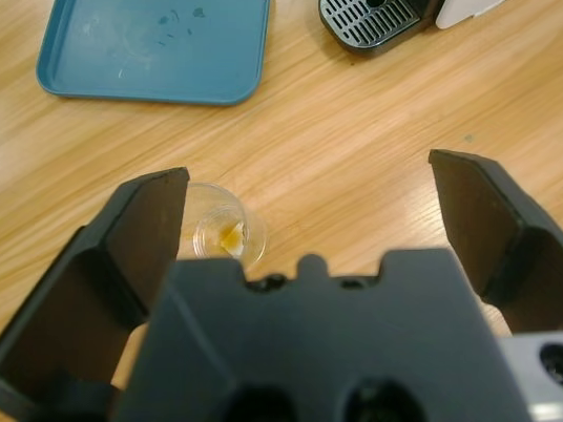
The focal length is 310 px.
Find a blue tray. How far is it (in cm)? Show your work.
Location: (146, 27)
Edge pixels: (50, 20), (265, 32)
Span in pixels = √((265 − 50)² + (32 − 20)²) = 215 px
True span ≈ 24.0 cm
Depth = focal length × true span / span in pixels = 310 × 24.0 / 215 = 34.6 cm
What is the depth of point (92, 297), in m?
0.072
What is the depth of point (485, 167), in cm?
8.9
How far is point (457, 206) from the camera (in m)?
0.100
